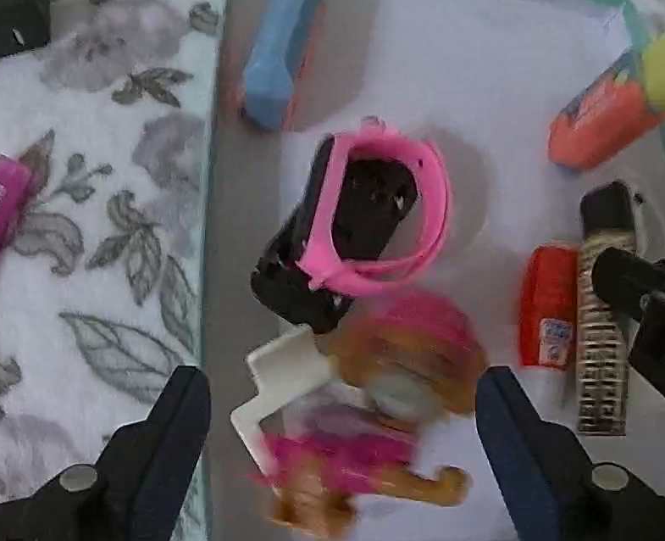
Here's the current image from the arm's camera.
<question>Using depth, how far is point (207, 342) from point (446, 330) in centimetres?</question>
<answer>8.7 centimetres</answer>
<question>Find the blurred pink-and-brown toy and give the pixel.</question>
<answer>(384, 398)</answer>
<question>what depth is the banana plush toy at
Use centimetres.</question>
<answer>Not in frame</answer>
